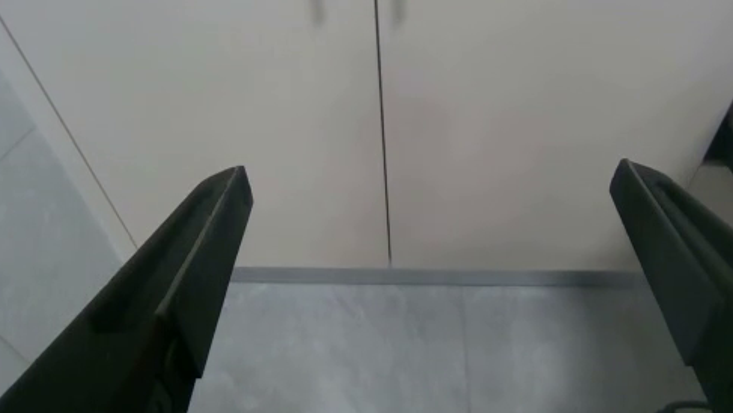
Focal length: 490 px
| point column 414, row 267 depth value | 76 cm |
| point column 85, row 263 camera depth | 70 cm |
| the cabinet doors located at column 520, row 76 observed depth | 52 cm |
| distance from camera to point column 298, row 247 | 74 cm |
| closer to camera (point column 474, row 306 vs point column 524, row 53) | point column 524, row 53 |
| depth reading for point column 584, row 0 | 46 cm |
